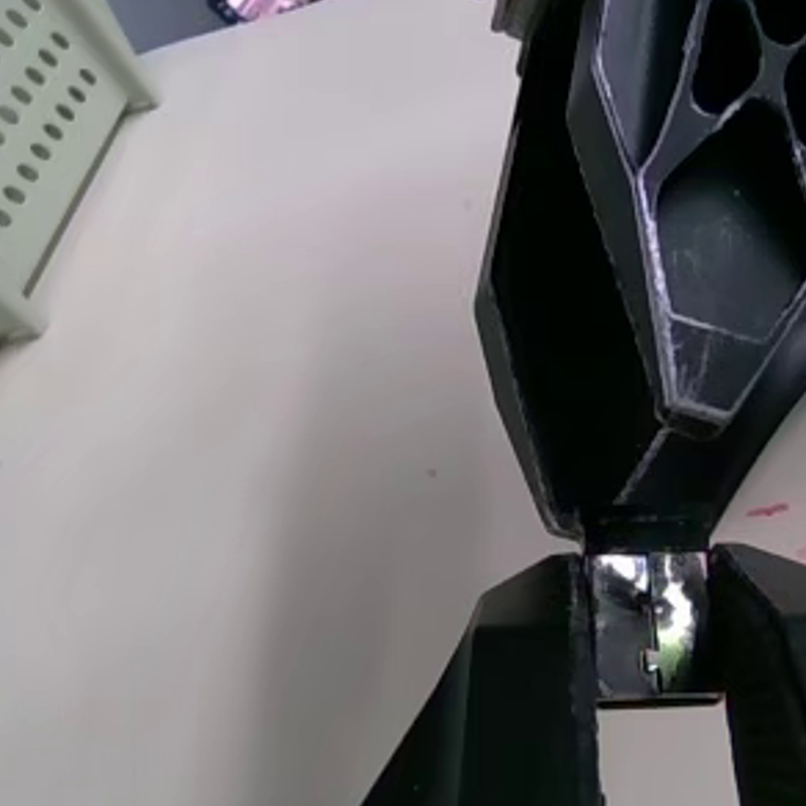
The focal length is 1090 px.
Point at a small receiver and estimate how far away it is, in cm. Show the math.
Position in the image: (655, 633)
Edge pixels: (645, 557), (651, 700)
Size in pixels = √((651 − 645)² + (700 − 557)²) = 143 px
True size ≈ 1.3 cm
Distance from the camera = focal length × true size ÷ size in pixels = 1090 × 1.3 ÷ 143 = 9.9 cm
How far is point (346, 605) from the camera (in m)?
0.326
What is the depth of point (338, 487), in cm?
36.2
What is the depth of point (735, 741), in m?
0.092
